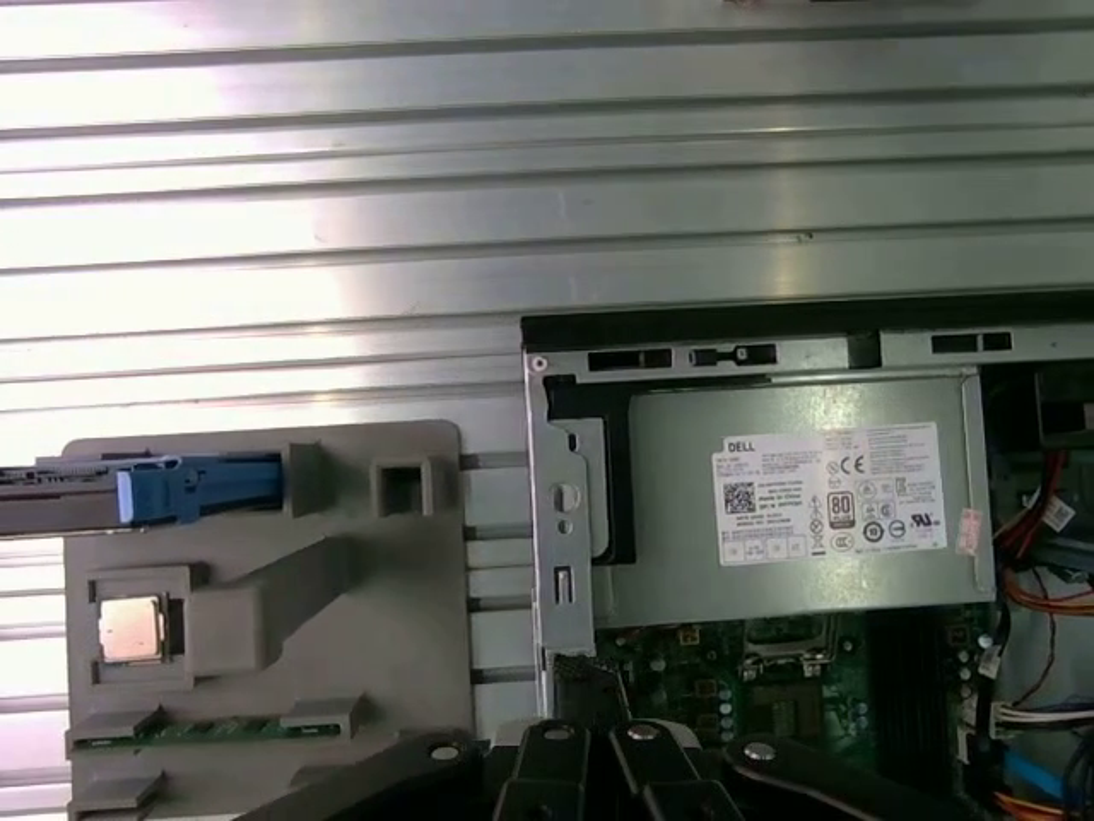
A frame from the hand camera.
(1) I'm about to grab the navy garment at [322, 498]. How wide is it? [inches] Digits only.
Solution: Navy garment not visible
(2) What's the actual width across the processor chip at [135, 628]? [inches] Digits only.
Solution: 1.3
